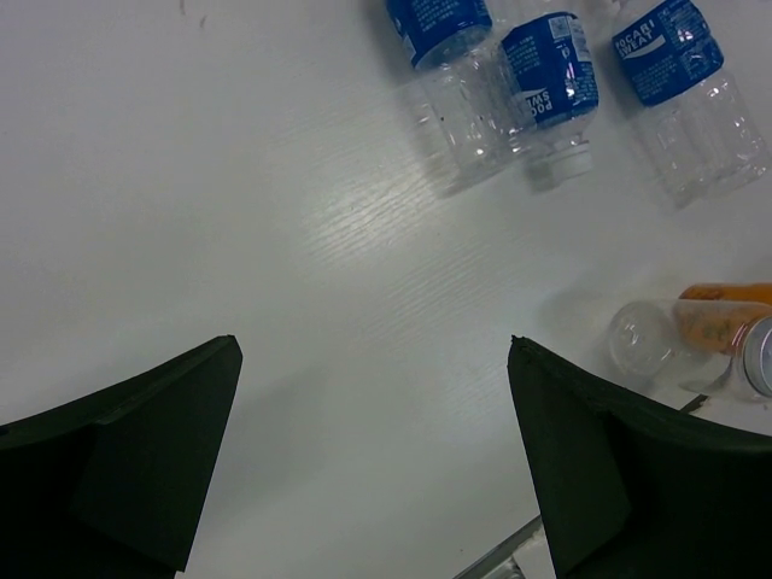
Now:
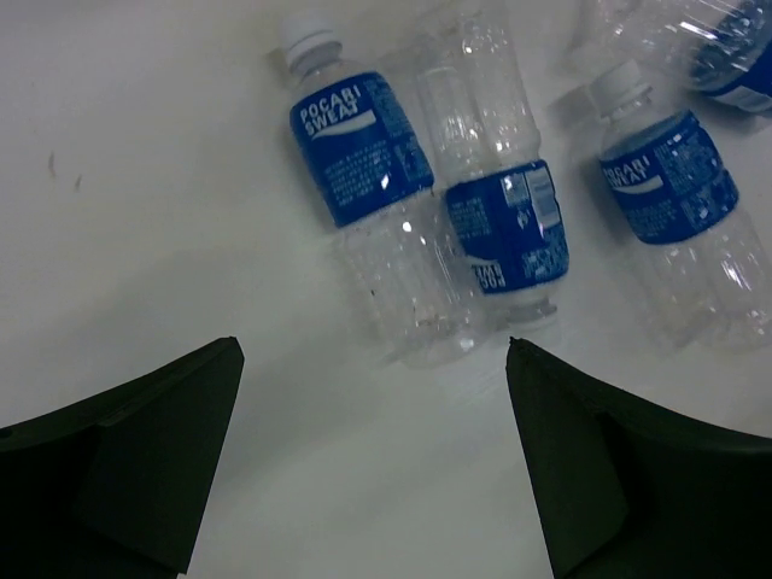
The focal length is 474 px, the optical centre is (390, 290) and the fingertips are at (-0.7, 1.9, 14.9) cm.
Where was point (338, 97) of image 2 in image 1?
out of view
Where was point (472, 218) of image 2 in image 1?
[524, 56]
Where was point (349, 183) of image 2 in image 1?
[432, 10]
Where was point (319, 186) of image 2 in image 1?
[403, 25]
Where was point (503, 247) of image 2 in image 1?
[551, 75]
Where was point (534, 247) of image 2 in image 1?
[575, 76]
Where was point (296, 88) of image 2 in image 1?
out of view
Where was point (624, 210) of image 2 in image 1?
[632, 77]
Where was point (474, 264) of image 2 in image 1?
[526, 97]
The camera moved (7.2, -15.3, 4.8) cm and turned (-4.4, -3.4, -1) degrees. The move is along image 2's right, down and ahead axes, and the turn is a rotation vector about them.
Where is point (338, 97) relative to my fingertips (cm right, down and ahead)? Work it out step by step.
Same point in image 1: out of view, so can't triangulate
Depth by eye ≈ 24.3 cm
Right of the camera = (x - centre x) × depth / focal length = (338 - 390) × 24.3 / 474 = -2.7 cm
Down from the camera = (y - centre y) × depth / focal length = (97 - 290) × 24.3 / 474 = -9.9 cm
Offset = (right, down, depth) - fingertips = (-2.7, -9.9, 24.3) - (-0.7, 1.9, 14.9) = (-2.0, -11.8, 9.4) cm
Between the fingers? no
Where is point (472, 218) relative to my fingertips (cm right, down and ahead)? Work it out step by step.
Same point in image 1: (524, 56)
Lens distortion: small
Corrected for the turn = (524, 56) rotated by (4.4, 3.4, 1) degrees = (566, 6)
Shift in y = 6 - 218 = -212 px
Pixels from centre = 6 - 290 = -284 px
Depth = (focal length × move down - pixels from centre × move ahead) / shift = (474 × (-15.3) - (-284) × 4.8) / (-212) = (-7252.2 - (-1363.2)) / (-212) = -5889 / (-212) = 27.8 cm
Right of the camera = (x - centre x) × depth / focal length = (472 - 390) × 27.8 / 474 = 4.8 cm
Down from the camera = (y - centre y) × depth / focal length = (218 - 290) × 27.8 / 474 = -4.2 cm
Offset = (right, down, depth) - fingertips = (4.8, -4.2, 27.8) - (-0.7, 1.9, 14.9) = (5.5, -6.1, 12.9) cm
Between the fingers? no
